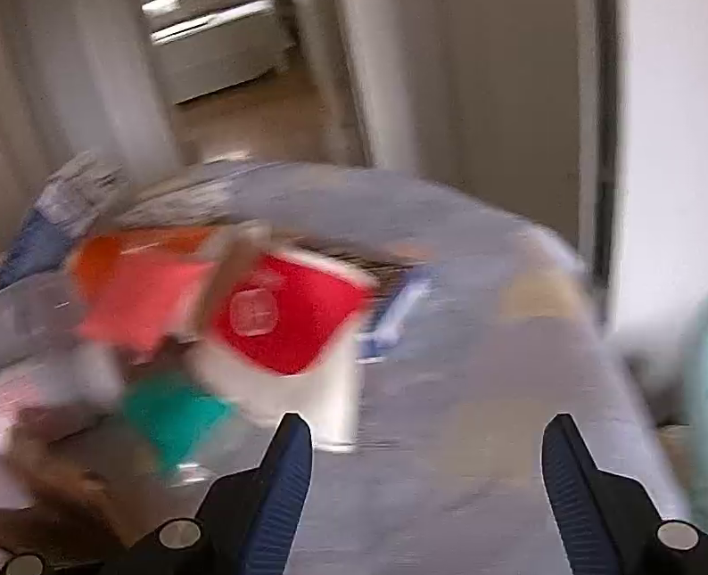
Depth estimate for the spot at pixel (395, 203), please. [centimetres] 37.0 centimeters
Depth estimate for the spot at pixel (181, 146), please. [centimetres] 249.9 centimeters
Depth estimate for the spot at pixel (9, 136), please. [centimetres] 105.0 centimeters
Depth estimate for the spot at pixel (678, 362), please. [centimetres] 80.9 centimeters
